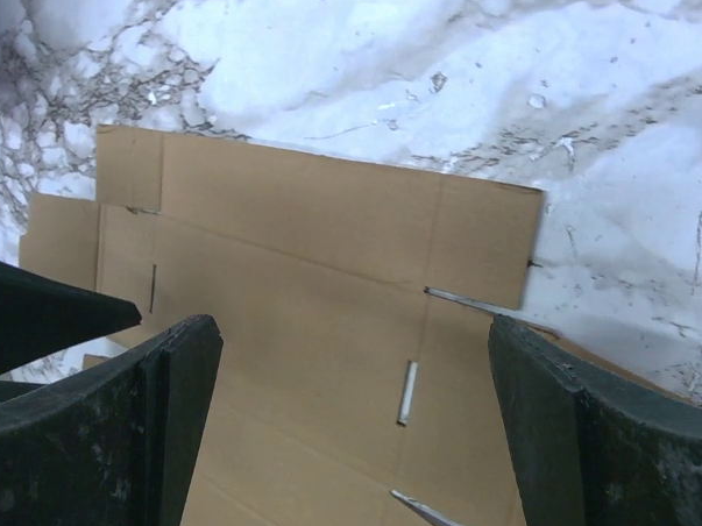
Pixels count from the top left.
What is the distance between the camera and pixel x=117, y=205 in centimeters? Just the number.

32.7

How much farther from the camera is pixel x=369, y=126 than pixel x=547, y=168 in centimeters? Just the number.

4.1

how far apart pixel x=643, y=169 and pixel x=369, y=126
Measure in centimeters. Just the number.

11.0

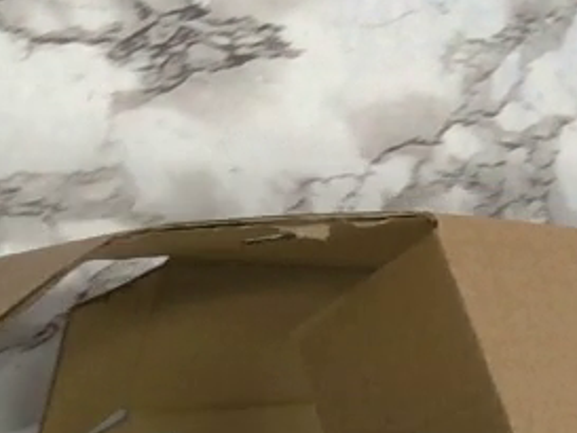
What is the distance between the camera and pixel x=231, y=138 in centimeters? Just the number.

29.2

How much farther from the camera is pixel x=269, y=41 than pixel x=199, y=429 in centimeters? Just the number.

4.8

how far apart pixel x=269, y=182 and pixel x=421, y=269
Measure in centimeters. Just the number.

14.2

